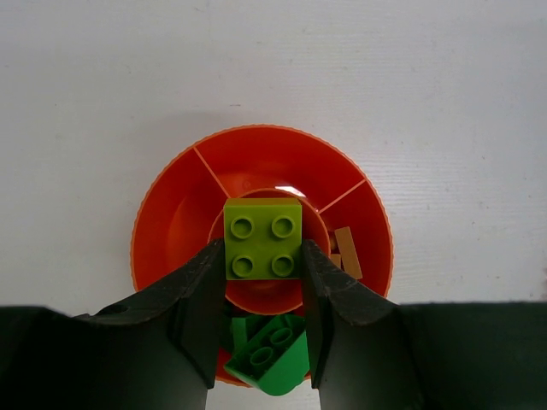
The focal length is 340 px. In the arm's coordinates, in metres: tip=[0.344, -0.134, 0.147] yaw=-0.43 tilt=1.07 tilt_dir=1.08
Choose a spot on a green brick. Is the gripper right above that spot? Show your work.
Green brick: pixel (269, 354)
Going straight down, the gripper lands at: (262, 246)
Offset right in the image ≈ 0.005 m
Offset up in the image ≈ -0.054 m
Image right, in the arm's axes = (cos(yaw), sin(yaw)) = (cos(-0.43), sin(-0.43)) = (0.909, -0.417)
Image up, in the arm's axes = (-sin(yaw), cos(yaw)) = (0.417, 0.909)
Move = offset right × image right + offset up × image up = 0.005 × (0.909, -0.417) + (-0.054) × (0.417, 0.909) = (-0.018, -0.051) m
New position = tip + move = (0.344, -0.134) + (-0.018, -0.051) = (0.326, -0.185) m
Distance to move = √((-0.018)² + (-0.051)²) = 0.054 m
Lined up (within 0.02 m)? 0.054 ≥ 0.02, so no
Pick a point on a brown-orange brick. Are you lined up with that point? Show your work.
Brown-orange brick: pixel (347, 251)
Going straight down, the gripper lands at: (262, 246)
Offset right in the image ≈ 0.053 m
Offset up in the image ≈ 0.000 m
Image right, in the arm's axes = (cos(yaw), sin(yaw)) = (cos(-0.43), sin(-0.43)) = (0.909, -0.417)
Image up, in the arm's axes = (-sin(yaw), cos(yaw)) = (0.417, 0.909)
Move = offset right × image right + offset up × image up = 0.053 × (0.909, -0.417) + 0.000 × (0.417, 0.909) = (0.048, -0.022) m
New position = tip + move = (0.344, -0.134) + (0.048, -0.022) = (0.392, -0.156) m
Distance to move = √(0.048² + (-0.022)²) = 0.053 m
Lined up (within 0.02 m)? 0.053 ≥ 0.02, so no
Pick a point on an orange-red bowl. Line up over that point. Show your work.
Orange-red bowl: pixel (264, 158)
Going straight down, the gripper lands at: (262, 246)
Offset right in the image ≈ 0.005 m
Offset up in the image ≈ 0.065 m
Image right, in the arm's axes = (cos(yaw), sin(yaw)) = (cos(-0.43), sin(-0.43)) = (0.909, -0.417)
Image up, in the arm's axes = (-sin(yaw), cos(yaw)) = (0.417, 0.909)
Move = offset right × image right + offset up × image up = 0.005 × (0.909, -0.417) + 0.065 × (0.417, 0.909) = (0.032, 0.057) m
New position = tip + move = (0.344, -0.134) + (0.032, 0.057) = (0.376, -0.077) m
Distance to move = √(0.032² + 0.057²) = 0.065 m
Lined up before moving (within 0.02 m)? 0.065 ≥ 0.02, so no
